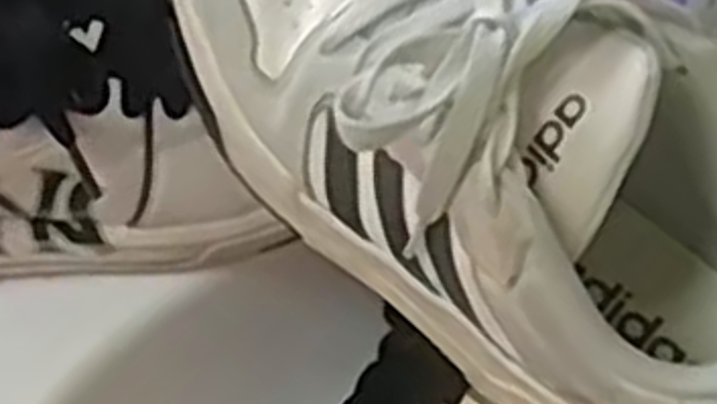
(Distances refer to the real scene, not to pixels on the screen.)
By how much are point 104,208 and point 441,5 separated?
0.143 m

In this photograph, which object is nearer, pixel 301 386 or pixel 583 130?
pixel 583 130

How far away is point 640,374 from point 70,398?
0.230 m

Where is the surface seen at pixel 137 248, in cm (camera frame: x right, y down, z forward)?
(-7.7, 1.6, 46.3)

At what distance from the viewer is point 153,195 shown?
43.9 centimetres

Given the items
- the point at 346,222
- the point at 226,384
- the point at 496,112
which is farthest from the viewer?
the point at 226,384

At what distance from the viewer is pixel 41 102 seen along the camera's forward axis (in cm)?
40.4

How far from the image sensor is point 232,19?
397 millimetres

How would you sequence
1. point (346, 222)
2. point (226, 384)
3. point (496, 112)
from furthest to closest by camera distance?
point (226, 384) > point (346, 222) > point (496, 112)

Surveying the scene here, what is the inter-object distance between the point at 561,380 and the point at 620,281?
0.063 meters

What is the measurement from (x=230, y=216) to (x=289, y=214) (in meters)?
0.059

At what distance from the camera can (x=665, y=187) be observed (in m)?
0.371

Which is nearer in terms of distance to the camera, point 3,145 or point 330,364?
point 3,145

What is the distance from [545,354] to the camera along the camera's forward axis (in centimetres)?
33.8

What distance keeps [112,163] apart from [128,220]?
28 mm

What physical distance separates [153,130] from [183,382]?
0.383 ft

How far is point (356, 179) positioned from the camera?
14.97 inches

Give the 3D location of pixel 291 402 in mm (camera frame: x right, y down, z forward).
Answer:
(-26, 78, 515)

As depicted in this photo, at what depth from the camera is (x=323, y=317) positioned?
0.530 m

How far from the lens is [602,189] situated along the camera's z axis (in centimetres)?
32.7

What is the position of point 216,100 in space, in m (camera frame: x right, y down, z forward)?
(-0.043, -0.031, 0.402)

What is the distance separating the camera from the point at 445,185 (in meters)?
0.334
